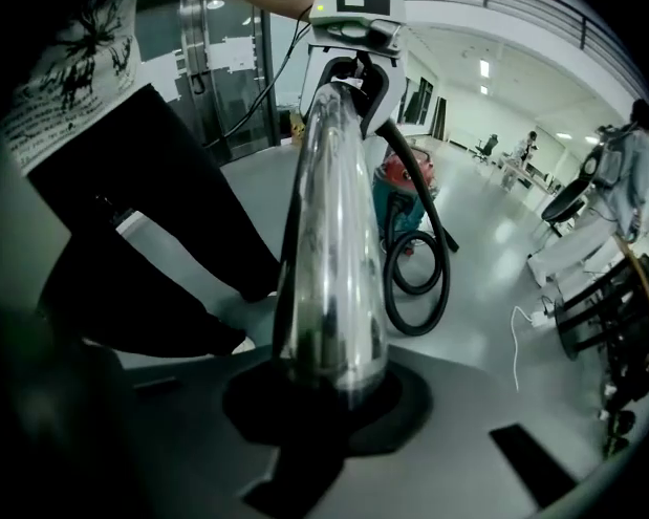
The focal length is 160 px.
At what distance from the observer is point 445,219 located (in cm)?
103.9

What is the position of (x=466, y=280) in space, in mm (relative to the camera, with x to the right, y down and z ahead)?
(817, 122, 726)

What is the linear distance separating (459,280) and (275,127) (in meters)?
2.73

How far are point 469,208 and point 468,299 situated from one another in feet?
3.58

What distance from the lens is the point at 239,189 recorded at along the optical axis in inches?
55.09

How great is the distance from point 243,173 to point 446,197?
2208 millimetres

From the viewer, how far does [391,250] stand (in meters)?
0.57

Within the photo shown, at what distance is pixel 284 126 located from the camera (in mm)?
1953

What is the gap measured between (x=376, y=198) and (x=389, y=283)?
0.46 meters

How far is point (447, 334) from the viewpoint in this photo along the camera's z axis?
1.868ft

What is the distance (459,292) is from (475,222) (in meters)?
0.84

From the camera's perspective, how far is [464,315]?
61.2cm

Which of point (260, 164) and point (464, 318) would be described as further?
point (260, 164)

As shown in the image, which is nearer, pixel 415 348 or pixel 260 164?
pixel 415 348

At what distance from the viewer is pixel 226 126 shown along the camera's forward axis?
1.45 meters

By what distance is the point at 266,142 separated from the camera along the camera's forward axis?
6.402 ft

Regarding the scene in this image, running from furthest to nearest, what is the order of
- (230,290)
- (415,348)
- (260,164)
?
(260,164), (230,290), (415,348)

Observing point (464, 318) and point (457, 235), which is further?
point (457, 235)

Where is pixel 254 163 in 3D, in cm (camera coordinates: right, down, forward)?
(-93.6, -127.5, 182.0)

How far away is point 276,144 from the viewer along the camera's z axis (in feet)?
6.67

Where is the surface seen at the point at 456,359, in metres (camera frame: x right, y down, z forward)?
(0.576, 0.439, 0.499)

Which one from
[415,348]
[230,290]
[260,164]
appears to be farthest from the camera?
[260,164]

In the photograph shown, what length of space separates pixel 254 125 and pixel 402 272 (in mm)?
2500
